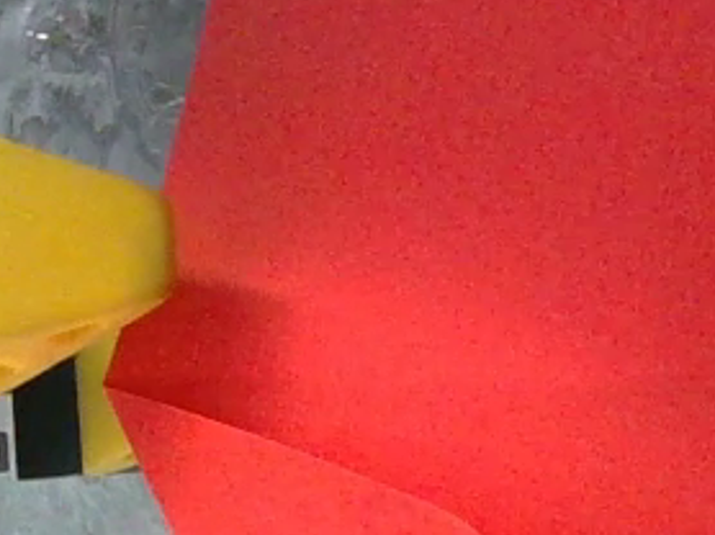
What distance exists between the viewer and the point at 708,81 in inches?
5.25

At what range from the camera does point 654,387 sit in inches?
5.04

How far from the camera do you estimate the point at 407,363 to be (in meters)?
0.158

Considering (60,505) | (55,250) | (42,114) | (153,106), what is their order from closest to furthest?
(55,250), (153,106), (60,505), (42,114)

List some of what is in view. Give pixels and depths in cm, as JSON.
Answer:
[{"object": "paper", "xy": [520, 171], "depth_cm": 15.2}]

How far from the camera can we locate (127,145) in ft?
0.985

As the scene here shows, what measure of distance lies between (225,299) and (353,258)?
31 mm

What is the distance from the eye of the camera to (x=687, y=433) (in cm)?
12.3

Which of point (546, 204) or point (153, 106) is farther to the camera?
point (153, 106)

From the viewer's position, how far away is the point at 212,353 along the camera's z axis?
187 mm

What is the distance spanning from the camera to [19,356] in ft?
0.435

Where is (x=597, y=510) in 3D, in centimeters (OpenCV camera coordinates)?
(3.2, 3.2, 12.9)

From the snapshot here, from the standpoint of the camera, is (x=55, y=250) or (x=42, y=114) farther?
(x=42, y=114)

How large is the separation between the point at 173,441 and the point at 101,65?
172mm

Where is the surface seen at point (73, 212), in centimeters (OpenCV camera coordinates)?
(-3.5, -0.6, 13.3)

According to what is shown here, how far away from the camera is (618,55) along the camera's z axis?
14.4 centimetres

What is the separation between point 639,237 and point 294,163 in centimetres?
7.4

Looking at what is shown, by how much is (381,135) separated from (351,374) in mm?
41
